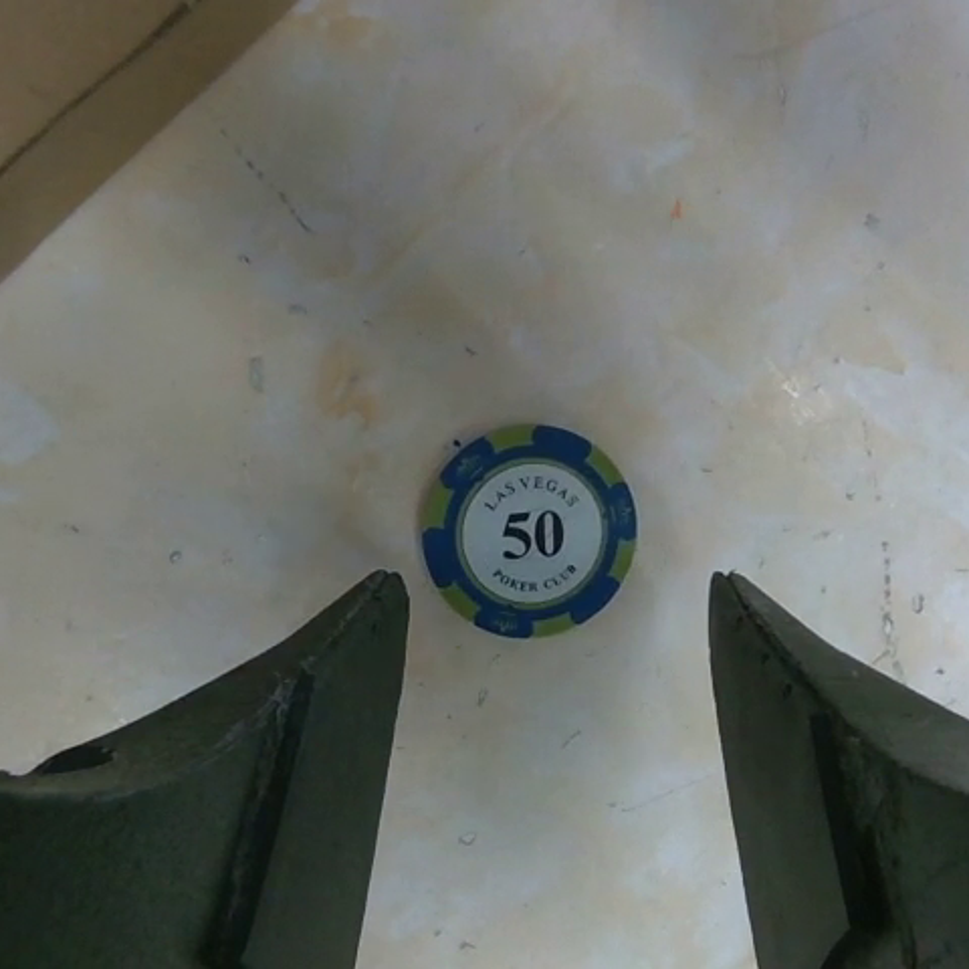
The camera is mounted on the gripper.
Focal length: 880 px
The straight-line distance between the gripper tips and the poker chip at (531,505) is two centimetres.
